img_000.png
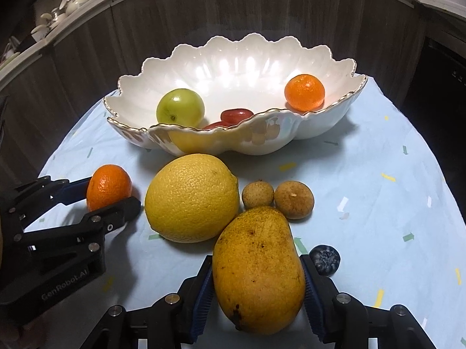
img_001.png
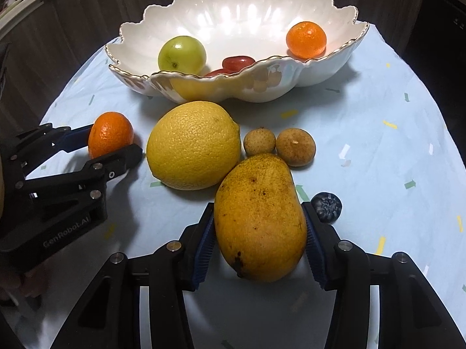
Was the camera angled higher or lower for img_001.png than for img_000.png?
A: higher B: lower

B

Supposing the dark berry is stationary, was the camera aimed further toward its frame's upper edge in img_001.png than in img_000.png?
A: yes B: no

B

